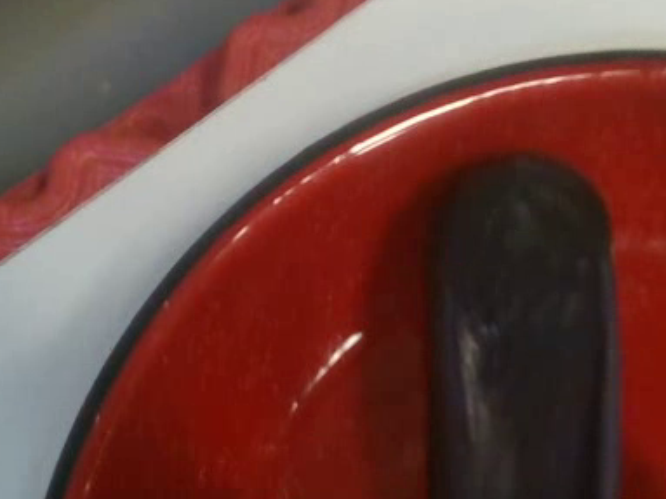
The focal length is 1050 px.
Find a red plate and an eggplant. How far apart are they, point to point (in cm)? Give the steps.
Red plate: pixel (213, 400), depth ≈ 22.8 cm
Eggplant: pixel (524, 437), depth ≈ 21.0 cm
Difference in the image plane ≈ 6.5 cm
Depth difference = 22.8 - 21.0 = 1.8 cm
Total distance = √(difference in the image plane² + depth difference²) = √(6.5² + 1.8²) = 6.7 cm
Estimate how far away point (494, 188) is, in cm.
22.2
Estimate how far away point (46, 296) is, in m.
0.24
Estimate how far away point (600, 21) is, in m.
0.26
